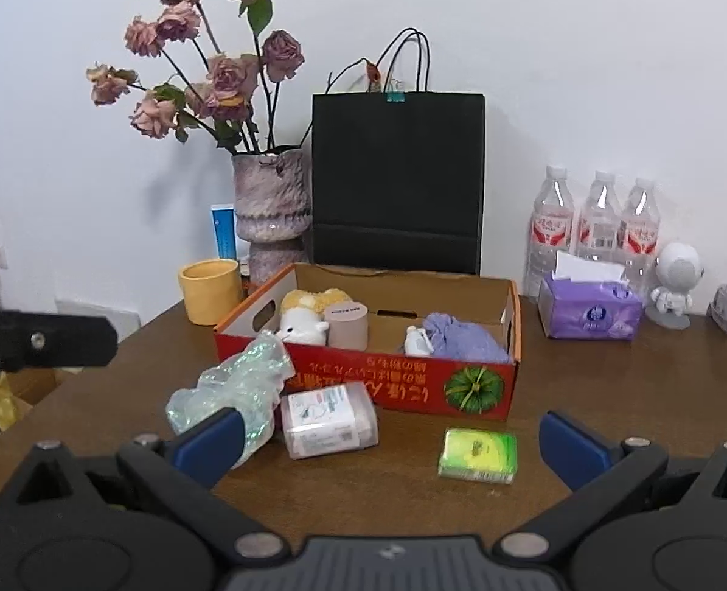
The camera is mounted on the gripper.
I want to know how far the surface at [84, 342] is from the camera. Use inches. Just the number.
5.6
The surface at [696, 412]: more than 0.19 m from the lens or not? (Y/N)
Y
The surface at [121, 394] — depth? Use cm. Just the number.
49.4
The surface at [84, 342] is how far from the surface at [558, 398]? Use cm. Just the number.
46.3
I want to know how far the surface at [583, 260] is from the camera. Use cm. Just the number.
61.7
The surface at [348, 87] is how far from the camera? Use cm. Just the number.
71.2
